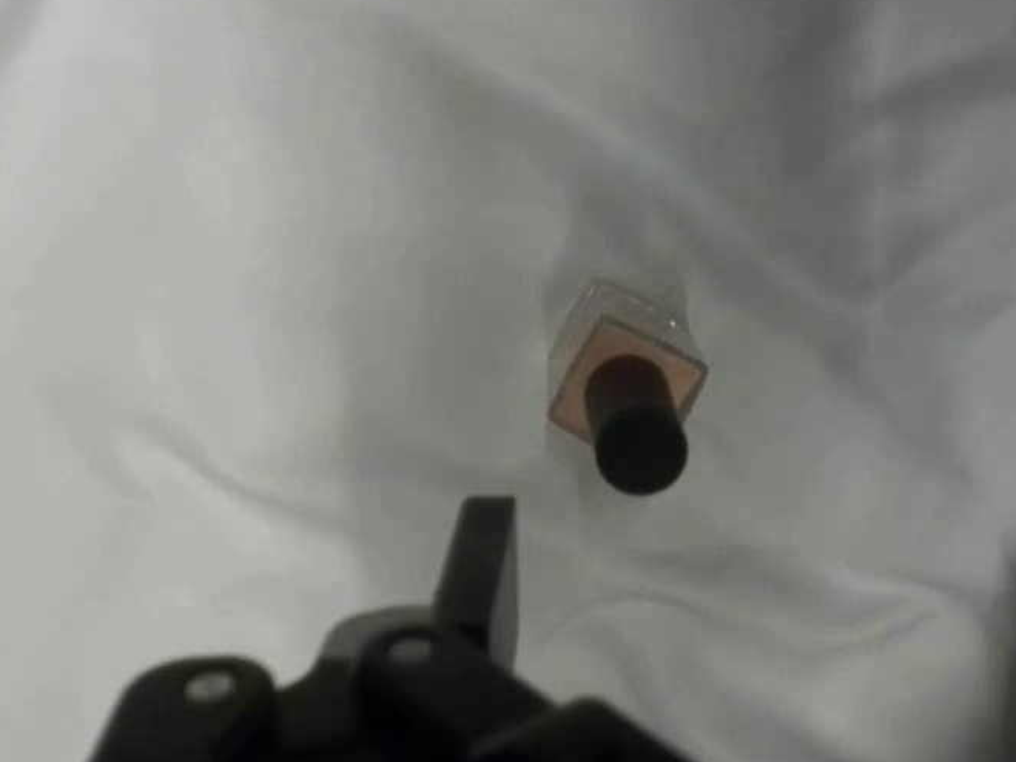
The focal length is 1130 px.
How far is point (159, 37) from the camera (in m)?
0.25
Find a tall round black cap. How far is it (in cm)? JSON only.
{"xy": [626, 392], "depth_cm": 21.6}
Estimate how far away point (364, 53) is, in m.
0.26
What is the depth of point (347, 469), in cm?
28.4
